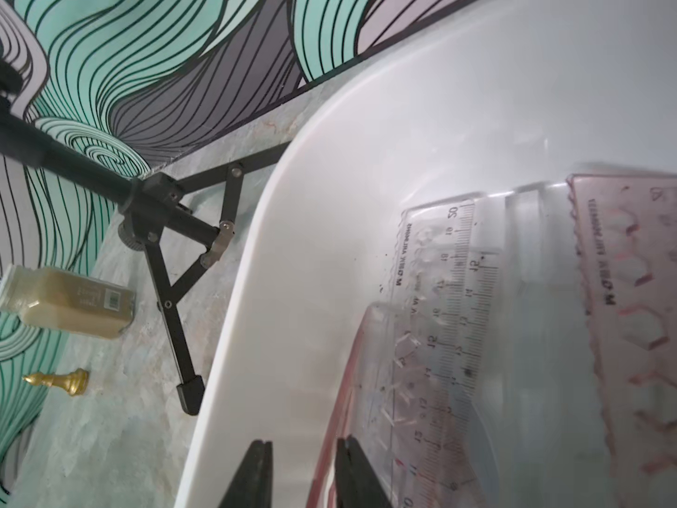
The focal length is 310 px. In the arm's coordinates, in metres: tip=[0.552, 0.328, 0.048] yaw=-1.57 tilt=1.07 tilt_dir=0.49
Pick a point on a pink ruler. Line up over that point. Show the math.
Pink ruler: at (664, 343)
Spot straight below the gripper: (370, 449)
Offset right in the image ≈ 0.090 m
Offset up in the image ≈ 0.027 m
Image right, in the arm's axes = (cos(yaw), sin(yaw)) = (cos(-1.57), sin(-1.57)) = (0.001, -1.000)
Image up, in the arm's axes = (-sin(yaw), cos(yaw)) = (1.000, 0.001)
Move = offset right × image right + offset up × image up = 0.090 × (0.001, -1.000) + 0.027 × (1.000, 0.001) = (0.027, -0.090) m
Goal = tip + move = (0.552, 0.328) + (0.027, -0.090) = (0.579, 0.238) m
Distance to move = √(0.027² + (-0.090)²) = 0.094 m
Lined up before the move (within 0.02 m)? 0.094 ≥ 0.02, so no
